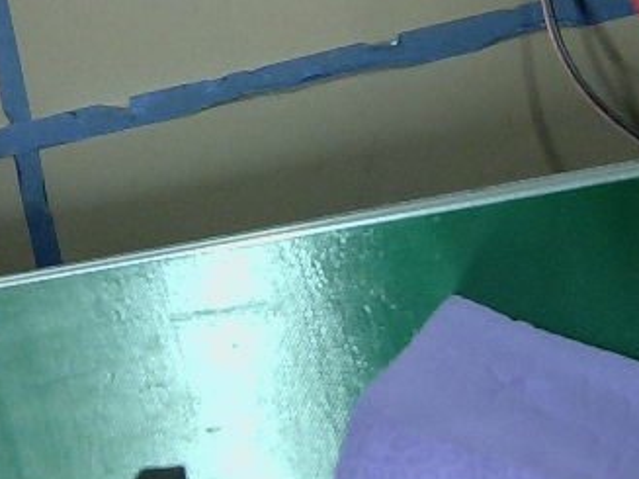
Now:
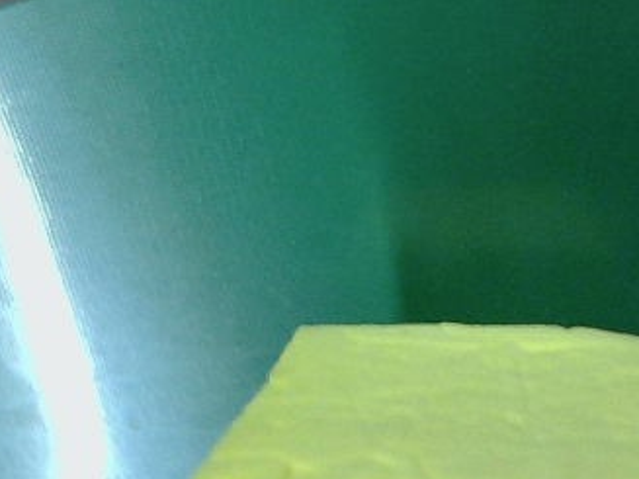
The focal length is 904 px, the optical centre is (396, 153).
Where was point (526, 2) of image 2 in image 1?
out of view
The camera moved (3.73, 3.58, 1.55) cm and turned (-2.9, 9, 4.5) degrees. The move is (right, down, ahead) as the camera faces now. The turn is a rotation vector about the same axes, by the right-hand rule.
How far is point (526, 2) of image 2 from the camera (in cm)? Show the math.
Match in image 1: out of view, so can't triangulate
Estimated depth ≈ 16.8 cm
